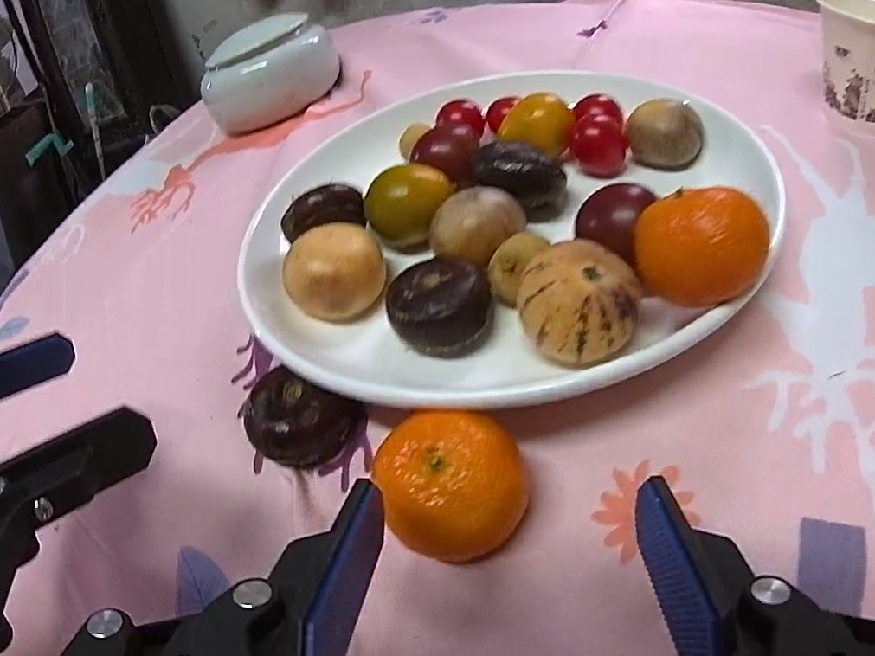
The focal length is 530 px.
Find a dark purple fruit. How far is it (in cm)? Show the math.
Position in the image: (440, 306)
Endpoints: (386, 307), (492, 307)
Apparent span = 492 - 386 = 106 px
True span ≈ 4.0 cm
Distance = focal length × true span / apparent span = 530 × 4.0 / 106 = 20.0 cm
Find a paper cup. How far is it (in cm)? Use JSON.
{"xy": [867, 36], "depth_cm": 21.8}
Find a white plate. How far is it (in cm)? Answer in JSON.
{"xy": [363, 361], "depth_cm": 20.4}
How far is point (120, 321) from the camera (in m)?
0.27
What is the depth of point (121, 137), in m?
1.15
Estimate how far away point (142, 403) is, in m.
0.23
